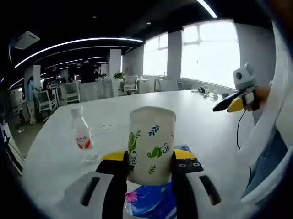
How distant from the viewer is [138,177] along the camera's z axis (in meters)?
0.078

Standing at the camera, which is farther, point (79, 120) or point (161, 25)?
point (161, 25)

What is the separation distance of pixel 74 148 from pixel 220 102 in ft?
1.703

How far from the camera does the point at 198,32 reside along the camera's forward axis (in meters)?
1.807

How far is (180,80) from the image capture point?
271.8cm

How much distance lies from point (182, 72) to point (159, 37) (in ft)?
6.506

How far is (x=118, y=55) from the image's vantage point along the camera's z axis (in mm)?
5021

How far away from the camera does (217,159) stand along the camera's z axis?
0.242m

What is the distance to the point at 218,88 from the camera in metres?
1.808

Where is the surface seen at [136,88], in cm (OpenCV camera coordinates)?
(-48.1, -73.8, 343.5)

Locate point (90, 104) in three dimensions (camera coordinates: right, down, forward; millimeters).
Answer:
(-519, -34, 744)

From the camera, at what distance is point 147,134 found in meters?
0.091

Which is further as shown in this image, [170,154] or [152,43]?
[152,43]

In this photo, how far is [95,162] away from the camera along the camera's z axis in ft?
0.773

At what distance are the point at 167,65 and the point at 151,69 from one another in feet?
3.465

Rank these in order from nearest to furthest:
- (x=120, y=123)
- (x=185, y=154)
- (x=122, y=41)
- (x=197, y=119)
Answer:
(x=185, y=154), (x=120, y=123), (x=197, y=119), (x=122, y=41)

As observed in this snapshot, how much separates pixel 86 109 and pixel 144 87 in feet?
9.902
